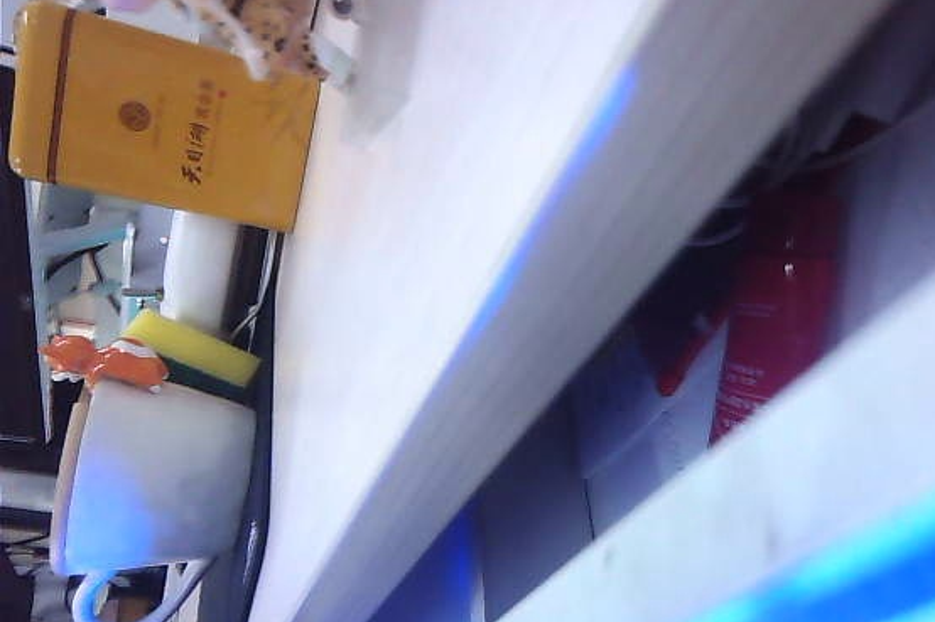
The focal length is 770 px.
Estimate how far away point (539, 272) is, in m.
0.11
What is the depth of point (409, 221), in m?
0.17
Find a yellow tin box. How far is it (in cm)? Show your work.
Location: (137, 113)
Opposite edges: (140, 199), (174, 39)
Size in pixels = √((174 − 140)² + (199 − 39)²) = 164 px
Actual size ≈ 8.1 cm
Distance from the camera = focal length × actual size / size in pixels = 770 × 8.1 / 164 = 38.0 cm
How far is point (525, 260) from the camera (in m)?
0.11
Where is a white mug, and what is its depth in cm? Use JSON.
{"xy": [156, 466], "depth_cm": 36.3}
